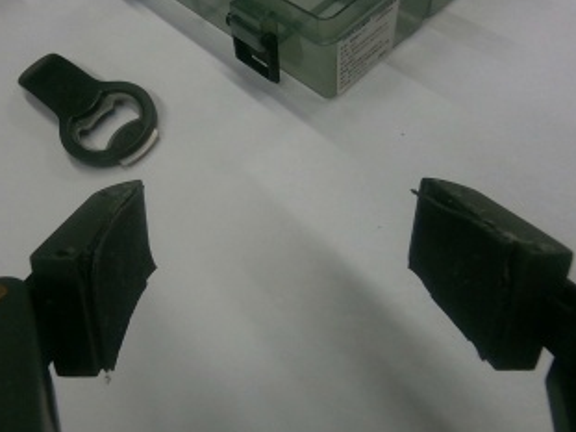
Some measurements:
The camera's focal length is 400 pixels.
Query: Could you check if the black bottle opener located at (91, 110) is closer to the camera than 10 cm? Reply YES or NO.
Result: NO
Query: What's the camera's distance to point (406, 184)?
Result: ~15.6 cm
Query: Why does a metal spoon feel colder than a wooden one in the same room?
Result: Metal conducts heat away from your hand faster than wood does.
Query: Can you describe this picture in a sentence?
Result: A robot gripper's two dark jaws are open above a white surface, with a black bottle opener and part of a clear green plastic box beyond them.
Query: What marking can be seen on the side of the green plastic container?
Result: A white label with printed text
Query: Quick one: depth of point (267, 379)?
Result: ~12.6 cm
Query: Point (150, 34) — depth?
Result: ~21.3 cm
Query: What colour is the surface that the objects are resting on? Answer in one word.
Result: White
